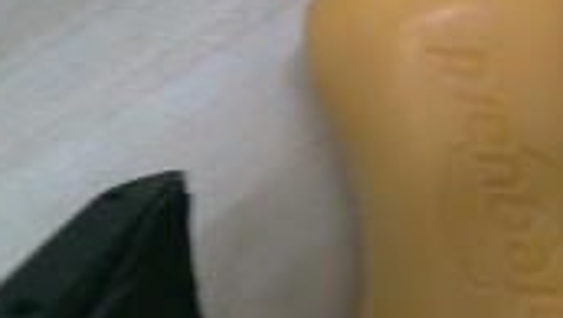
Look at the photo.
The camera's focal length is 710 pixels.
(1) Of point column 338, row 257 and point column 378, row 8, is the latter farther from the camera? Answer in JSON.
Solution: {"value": false}
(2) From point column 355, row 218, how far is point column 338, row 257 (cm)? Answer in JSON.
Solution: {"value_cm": 0.8}
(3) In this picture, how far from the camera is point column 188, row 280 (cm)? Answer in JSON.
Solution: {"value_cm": 9.8}
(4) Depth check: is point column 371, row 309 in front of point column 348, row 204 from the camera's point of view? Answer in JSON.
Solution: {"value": true}
